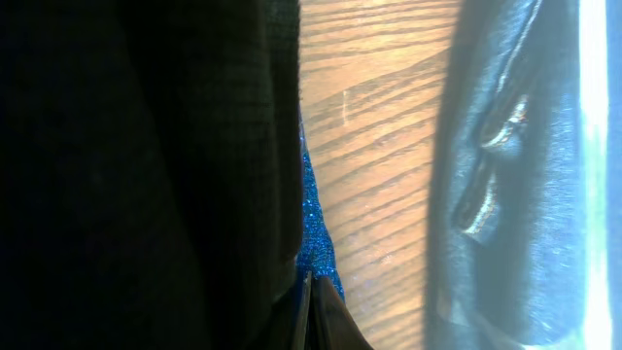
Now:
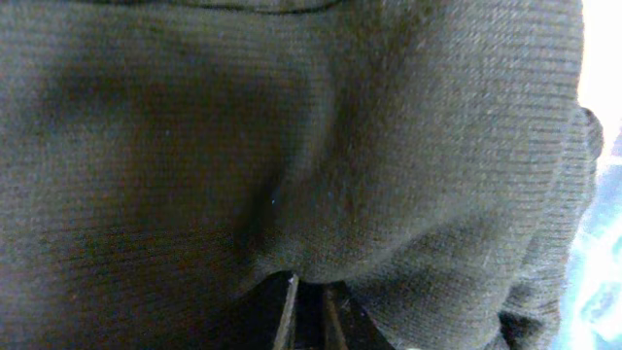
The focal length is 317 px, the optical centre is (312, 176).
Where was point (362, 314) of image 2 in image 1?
on the gripper
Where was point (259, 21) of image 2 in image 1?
out of view
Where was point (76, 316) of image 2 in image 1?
out of view
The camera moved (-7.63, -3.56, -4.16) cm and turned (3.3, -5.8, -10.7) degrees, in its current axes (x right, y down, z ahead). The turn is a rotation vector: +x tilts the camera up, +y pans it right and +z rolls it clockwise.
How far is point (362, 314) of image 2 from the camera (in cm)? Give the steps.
Match in image 1: it moves with the camera, so can't triangulate
Depth by eye ≈ 6.7 cm
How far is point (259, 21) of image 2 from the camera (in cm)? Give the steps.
Match in image 1: out of view, so can't triangulate
Depth by eye ≈ 7.7 cm
